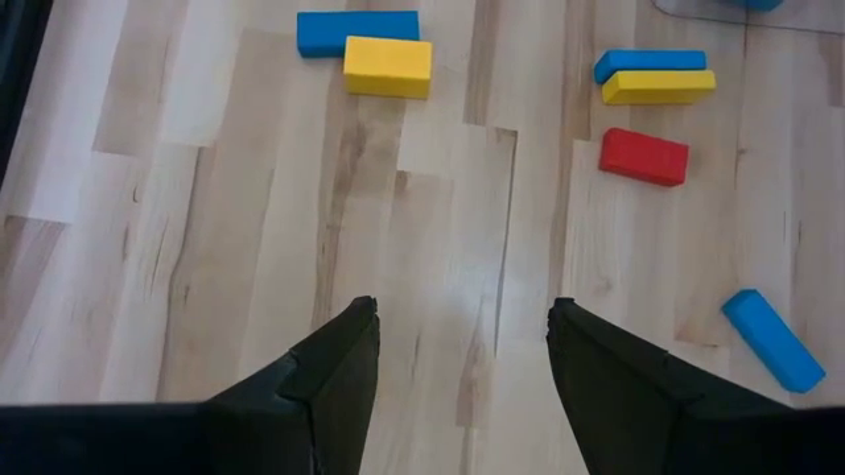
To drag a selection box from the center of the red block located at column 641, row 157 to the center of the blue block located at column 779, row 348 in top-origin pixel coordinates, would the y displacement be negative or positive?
Positive.
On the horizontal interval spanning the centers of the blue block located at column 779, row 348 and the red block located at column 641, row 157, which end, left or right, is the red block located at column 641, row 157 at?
Left.
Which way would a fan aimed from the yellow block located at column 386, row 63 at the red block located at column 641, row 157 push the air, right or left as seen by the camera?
Right.
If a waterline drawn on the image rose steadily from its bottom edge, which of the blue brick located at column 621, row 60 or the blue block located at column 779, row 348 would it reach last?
The blue brick.
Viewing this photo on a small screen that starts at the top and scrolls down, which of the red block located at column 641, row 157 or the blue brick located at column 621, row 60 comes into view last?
The red block.
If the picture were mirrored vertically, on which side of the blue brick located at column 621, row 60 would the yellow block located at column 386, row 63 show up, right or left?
Left.
